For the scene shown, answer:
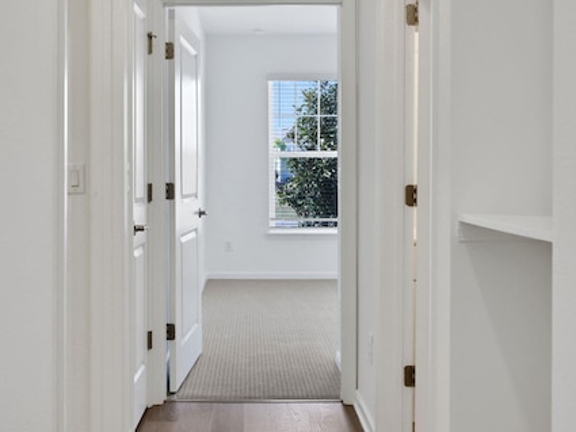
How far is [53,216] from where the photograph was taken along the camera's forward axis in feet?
5.26

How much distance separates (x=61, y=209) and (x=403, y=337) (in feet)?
5.16

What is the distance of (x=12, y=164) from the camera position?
1.39 m

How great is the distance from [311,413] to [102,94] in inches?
71.2

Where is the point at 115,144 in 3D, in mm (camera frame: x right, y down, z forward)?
(-673, -280, 2489)

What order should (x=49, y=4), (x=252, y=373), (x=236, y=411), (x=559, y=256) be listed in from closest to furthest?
(x=559, y=256) → (x=49, y=4) → (x=236, y=411) → (x=252, y=373)

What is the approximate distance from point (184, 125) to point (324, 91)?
3.86 metres

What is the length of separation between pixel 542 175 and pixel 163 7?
217 centimetres

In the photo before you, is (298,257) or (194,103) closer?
(194,103)

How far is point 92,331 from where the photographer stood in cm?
253

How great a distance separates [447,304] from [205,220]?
5.57 meters

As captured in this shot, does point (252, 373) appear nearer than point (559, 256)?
No

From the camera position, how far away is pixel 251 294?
6.32 metres

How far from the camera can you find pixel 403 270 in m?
2.69

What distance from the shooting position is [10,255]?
1.40 meters

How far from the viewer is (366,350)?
3019 millimetres

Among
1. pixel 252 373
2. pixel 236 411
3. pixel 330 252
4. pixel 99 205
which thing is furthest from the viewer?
pixel 330 252

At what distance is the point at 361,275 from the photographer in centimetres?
316

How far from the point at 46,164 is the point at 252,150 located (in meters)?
5.61

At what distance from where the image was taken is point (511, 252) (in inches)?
64.3

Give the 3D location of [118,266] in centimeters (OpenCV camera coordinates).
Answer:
(-67, 20, 253)

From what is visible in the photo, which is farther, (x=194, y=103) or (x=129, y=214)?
(x=194, y=103)

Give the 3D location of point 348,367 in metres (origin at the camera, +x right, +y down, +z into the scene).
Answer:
(0.30, 0.76, 3.32)
